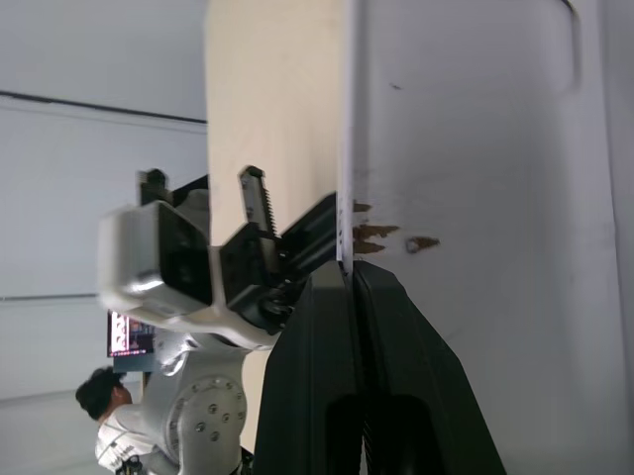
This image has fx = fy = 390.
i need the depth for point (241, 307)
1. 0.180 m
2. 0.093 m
1

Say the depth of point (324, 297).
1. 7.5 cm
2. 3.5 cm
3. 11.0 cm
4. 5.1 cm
1

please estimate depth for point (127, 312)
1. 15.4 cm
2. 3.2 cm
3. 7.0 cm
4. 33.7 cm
1

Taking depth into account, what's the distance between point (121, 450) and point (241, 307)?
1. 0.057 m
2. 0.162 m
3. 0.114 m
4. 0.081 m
2

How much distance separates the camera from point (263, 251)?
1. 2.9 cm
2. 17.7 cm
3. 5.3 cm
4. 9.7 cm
2

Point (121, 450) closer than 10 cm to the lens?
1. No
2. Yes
1

